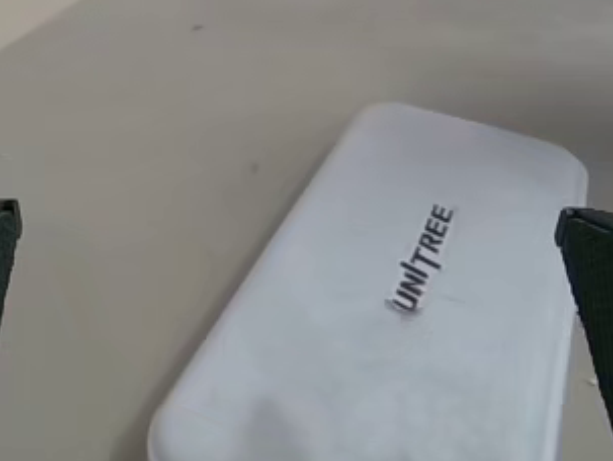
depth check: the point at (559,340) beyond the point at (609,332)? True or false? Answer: True
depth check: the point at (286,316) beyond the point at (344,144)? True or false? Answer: False
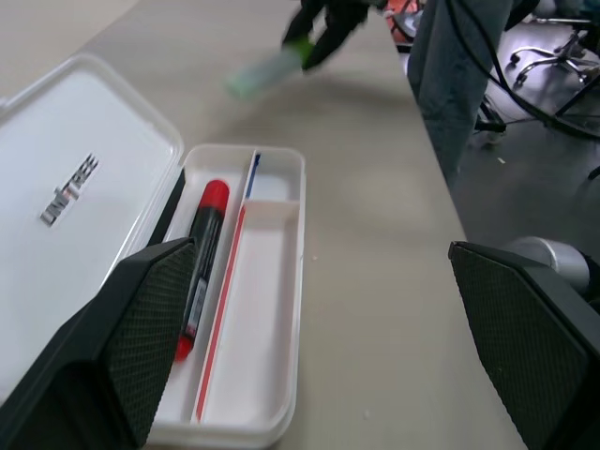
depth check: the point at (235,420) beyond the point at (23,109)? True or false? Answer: False
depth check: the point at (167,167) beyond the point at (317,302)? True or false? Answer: True
